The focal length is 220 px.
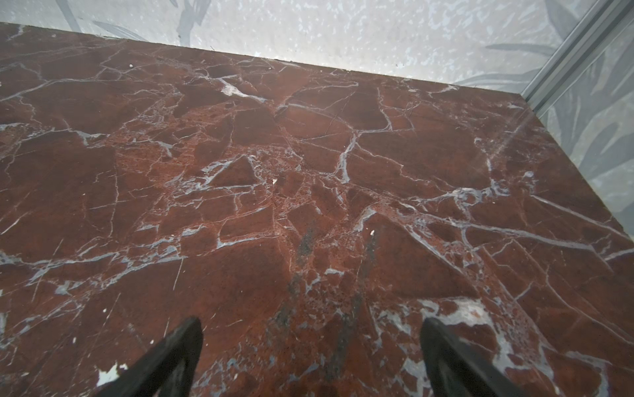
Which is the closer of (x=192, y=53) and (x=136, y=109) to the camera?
(x=136, y=109)

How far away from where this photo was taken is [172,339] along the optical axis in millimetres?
79

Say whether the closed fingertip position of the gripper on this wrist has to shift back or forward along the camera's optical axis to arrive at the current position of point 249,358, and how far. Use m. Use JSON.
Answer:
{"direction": "forward", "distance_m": 0.044}

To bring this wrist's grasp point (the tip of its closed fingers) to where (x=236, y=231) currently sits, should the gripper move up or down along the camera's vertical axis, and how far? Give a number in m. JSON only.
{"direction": "up", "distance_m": 0.025}

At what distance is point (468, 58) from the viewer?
366mm

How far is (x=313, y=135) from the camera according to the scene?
0.873ft

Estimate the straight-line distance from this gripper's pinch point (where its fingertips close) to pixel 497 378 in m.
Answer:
0.062

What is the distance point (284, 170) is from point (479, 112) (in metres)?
0.296

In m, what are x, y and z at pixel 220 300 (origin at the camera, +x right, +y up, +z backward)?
(-0.062, -0.066, -0.157)

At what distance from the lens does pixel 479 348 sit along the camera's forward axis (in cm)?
15.1

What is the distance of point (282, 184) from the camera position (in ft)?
0.723

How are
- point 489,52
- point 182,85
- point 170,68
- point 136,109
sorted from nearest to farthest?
1. point 136,109
2. point 182,85
3. point 170,68
4. point 489,52

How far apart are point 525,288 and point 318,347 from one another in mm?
171

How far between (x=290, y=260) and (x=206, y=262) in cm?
6.4

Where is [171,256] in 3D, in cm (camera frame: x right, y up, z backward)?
(-10.6, -4.1, -17.2)

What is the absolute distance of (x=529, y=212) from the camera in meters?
0.222

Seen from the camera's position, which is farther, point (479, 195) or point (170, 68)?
point (170, 68)

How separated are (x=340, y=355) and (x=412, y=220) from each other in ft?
0.408

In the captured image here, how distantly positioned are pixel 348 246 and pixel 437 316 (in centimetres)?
7.8

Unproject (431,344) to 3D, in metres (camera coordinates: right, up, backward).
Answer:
(0.049, -0.054, -0.088)

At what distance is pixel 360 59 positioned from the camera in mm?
382

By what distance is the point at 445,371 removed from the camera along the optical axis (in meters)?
0.080

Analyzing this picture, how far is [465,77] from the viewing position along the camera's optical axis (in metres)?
0.384

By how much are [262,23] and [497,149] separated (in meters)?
0.384

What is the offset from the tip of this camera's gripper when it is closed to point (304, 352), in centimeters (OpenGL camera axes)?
(-0.3, -4.1, -4.8)

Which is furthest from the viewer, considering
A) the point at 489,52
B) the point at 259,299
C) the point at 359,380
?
the point at 489,52

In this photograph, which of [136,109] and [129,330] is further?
[136,109]
